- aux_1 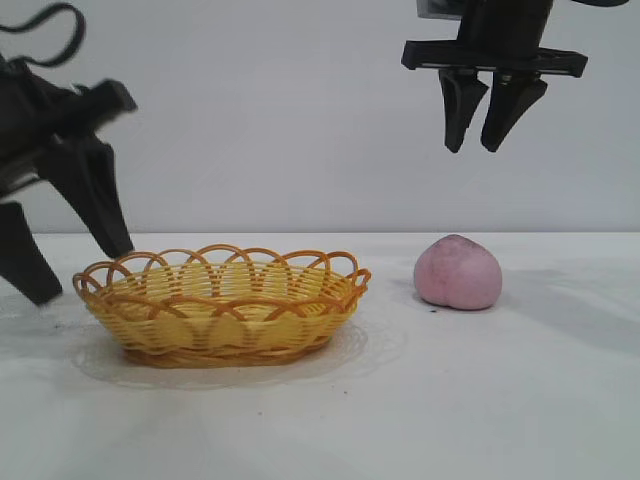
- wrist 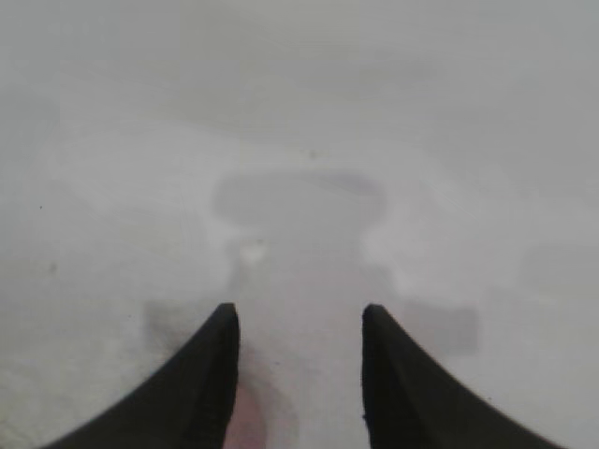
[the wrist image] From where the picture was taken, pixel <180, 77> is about 0.22 m away.
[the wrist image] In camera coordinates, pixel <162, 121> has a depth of 0.22 m.
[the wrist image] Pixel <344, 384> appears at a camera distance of 0.22 m.
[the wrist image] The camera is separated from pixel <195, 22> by 0.22 m.
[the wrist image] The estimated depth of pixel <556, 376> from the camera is 0.21 m.
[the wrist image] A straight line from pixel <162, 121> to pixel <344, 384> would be 0.15 m long.
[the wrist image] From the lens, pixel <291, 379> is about 0.22 m away.
